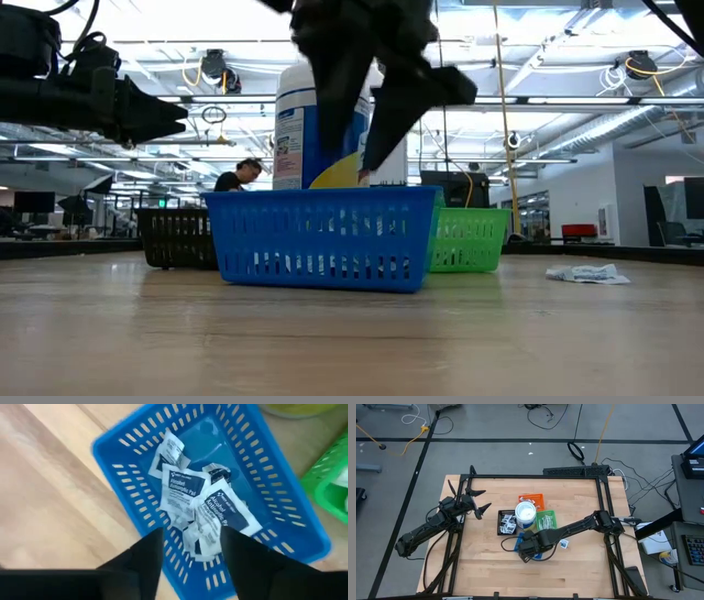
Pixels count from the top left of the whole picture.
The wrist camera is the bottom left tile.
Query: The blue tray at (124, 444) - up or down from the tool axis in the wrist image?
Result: Up
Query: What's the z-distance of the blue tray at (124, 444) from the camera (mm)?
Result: 142mm
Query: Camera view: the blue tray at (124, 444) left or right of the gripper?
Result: Left
